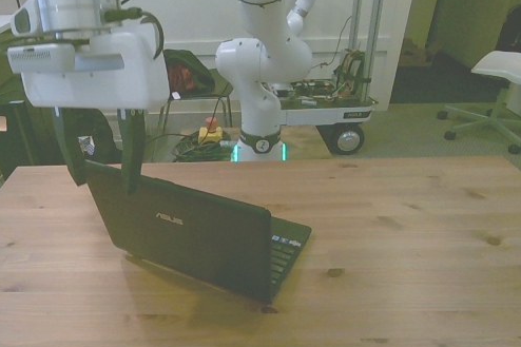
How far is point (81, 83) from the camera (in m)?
0.44
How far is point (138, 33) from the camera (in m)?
0.39
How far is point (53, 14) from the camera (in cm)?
39.7
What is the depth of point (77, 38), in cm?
41.5
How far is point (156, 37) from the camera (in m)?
0.39
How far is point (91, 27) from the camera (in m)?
0.40
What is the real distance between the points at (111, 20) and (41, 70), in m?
0.12
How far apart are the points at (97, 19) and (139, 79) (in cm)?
7.6
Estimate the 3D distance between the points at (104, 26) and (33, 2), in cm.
7.7
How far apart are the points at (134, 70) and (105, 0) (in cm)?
7.9
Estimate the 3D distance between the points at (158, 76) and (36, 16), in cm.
14.1
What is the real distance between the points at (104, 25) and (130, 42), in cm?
4.5
